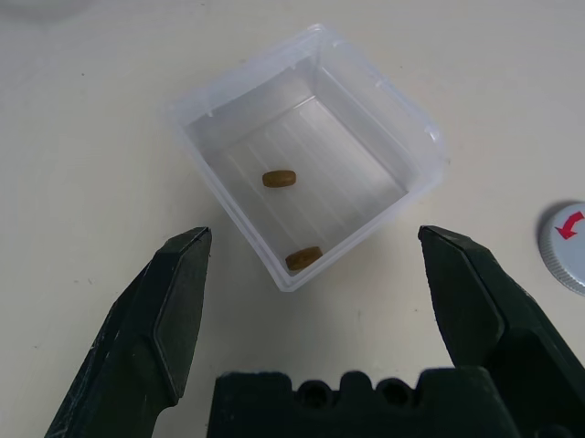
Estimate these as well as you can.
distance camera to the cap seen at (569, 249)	15.3 cm
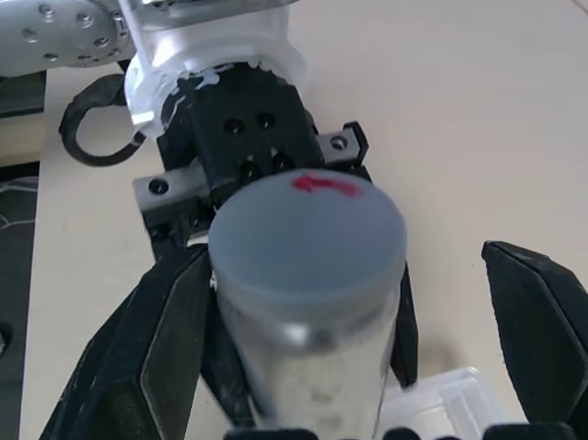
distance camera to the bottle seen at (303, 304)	10.8 cm
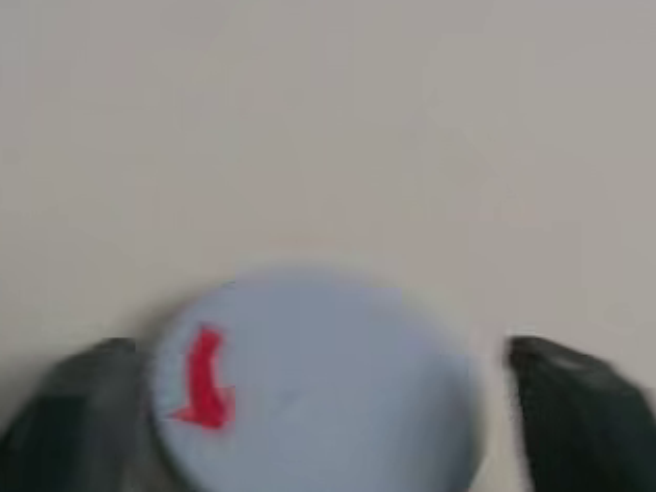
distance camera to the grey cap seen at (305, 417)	11.4 cm
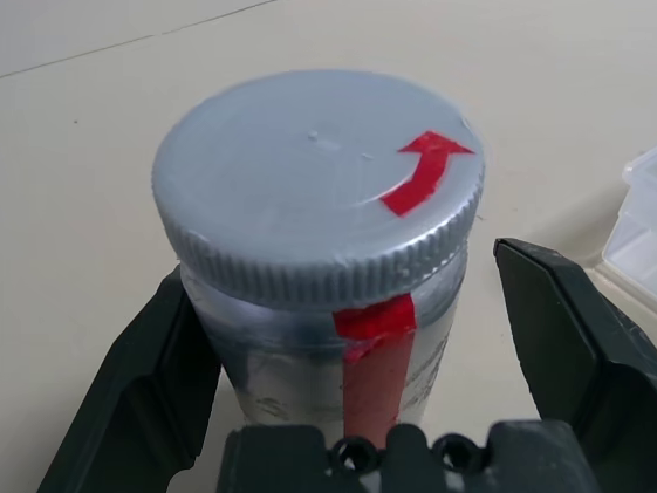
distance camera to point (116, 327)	18.7 cm
